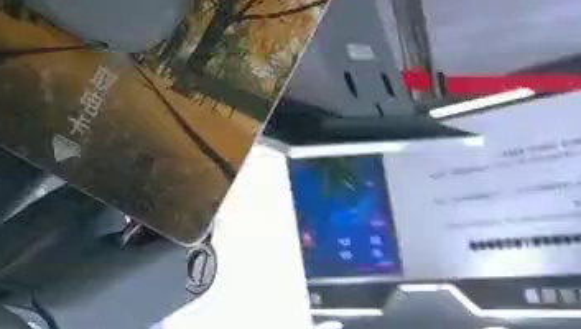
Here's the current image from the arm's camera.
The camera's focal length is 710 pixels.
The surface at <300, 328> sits 3.85 m from the camera.
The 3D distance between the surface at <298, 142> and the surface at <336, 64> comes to 0.21 m.
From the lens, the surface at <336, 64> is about 1.29 m away.
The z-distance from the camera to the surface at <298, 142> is 1.15 m.
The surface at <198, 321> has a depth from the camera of 3.38 m.
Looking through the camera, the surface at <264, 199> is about 3.85 m away.
